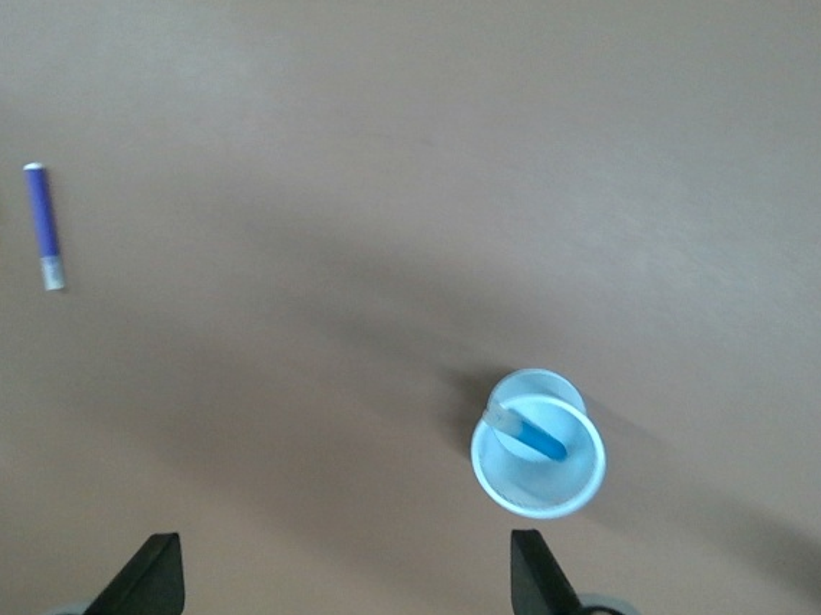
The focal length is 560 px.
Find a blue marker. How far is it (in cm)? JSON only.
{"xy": [36, 174], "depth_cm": 57.9}
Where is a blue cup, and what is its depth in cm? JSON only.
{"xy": [535, 486], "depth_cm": 43.7}
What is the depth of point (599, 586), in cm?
48.7
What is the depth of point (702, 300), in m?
0.435
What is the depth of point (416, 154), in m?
0.479
